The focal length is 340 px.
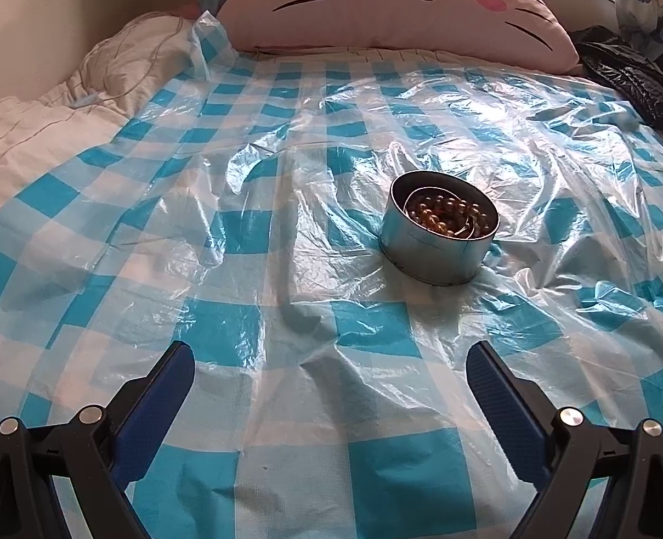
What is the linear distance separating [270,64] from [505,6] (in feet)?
2.253

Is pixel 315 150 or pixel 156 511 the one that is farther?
pixel 315 150

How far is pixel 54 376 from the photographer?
137 mm

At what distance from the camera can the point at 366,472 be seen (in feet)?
0.462

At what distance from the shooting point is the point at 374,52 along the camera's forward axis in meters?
0.761

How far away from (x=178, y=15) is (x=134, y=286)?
90.5 centimetres

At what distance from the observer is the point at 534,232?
28.8 centimetres

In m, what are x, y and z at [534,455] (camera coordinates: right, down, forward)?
(0.050, 0.047, 0.063)

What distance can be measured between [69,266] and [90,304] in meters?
0.038

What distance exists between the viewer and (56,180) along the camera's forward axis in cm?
23.5

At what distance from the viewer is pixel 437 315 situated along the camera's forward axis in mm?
237

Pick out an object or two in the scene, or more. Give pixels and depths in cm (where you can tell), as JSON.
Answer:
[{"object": "round metal tin", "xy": [435, 252], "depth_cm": 24.3}, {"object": "black jacket", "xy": [627, 79]}, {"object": "brown bead bracelet", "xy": [446, 217]}, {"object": "blue-and-white checked plastic sheet", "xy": [232, 277], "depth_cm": 25.4}]

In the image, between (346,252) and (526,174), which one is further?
(526,174)

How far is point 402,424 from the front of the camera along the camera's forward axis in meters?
0.151

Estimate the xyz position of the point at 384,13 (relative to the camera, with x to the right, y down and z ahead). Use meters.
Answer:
(0.141, -0.665, 0.695)

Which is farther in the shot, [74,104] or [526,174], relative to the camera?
[74,104]

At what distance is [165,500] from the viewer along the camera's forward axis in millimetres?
120

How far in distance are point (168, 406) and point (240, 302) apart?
0.494ft
